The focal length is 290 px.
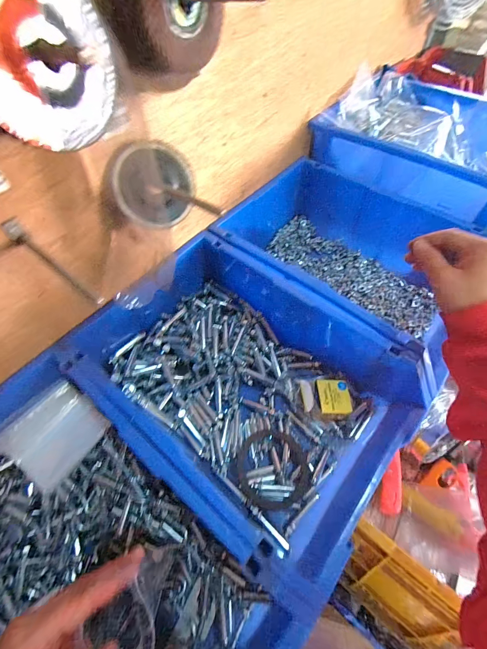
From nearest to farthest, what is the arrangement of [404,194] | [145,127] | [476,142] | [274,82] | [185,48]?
[185,48]
[145,127]
[274,82]
[404,194]
[476,142]

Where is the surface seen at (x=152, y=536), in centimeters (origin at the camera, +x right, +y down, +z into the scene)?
(-11.9, 27.9, 38.4)

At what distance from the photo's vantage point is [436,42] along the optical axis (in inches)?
31.62

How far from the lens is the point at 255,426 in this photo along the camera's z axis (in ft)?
1.581

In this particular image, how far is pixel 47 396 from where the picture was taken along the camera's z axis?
410 mm

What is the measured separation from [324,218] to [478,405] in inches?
19.80

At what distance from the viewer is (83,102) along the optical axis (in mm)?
204

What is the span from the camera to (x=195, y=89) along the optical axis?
363 millimetres

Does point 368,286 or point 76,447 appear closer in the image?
point 76,447

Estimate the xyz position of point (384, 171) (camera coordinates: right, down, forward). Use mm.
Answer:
(268, -292, 556)

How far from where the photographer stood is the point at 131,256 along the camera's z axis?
0.405m

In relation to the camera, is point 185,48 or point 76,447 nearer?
point 185,48

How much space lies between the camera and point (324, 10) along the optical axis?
18.19 inches

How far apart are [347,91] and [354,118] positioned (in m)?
0.052

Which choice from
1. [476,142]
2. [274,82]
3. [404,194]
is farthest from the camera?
[476,142]

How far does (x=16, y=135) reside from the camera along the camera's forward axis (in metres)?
0.183

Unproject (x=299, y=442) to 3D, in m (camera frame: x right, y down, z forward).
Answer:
(0.088, 0.187, 0.462)

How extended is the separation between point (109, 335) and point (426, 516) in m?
0.635

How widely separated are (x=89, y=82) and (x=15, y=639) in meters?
0.390

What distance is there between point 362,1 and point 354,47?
61 mm

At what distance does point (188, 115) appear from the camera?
378mm

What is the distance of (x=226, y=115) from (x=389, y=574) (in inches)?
28.85
